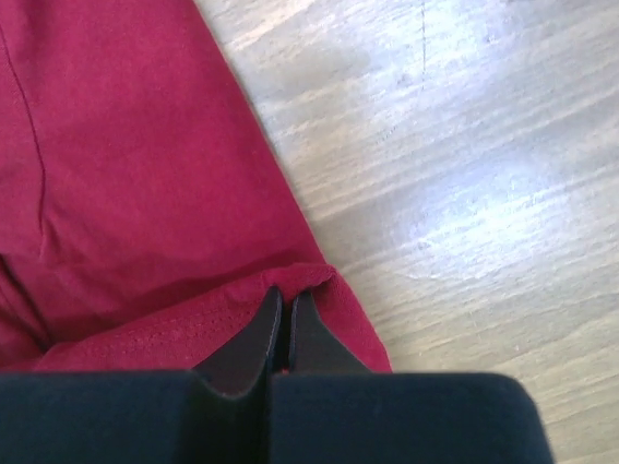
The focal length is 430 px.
the depth at the spot at (222, 85), in centimetres? A rough figure will do. Leave out the unit.
16

Guess how far the spot at (485, 226) is from the lens. (Unit: centimetres) A rough figure will do. Leave out the unit.
18

Relative to the camera, is the spot at (30, 313) nearer than the spot at (432, 37)?
No.

How far away from the viewer does the spot at (461, 154) sit, in centimetres? A rough figure will do. Leave out the unit.
17

quick q: the spot at (61, 361) under 9 cm from the cam?
No.

What's the camera depth reading for the spot at (39, 156), in centimetres? A rough figure will do. Leave out the unit.
16

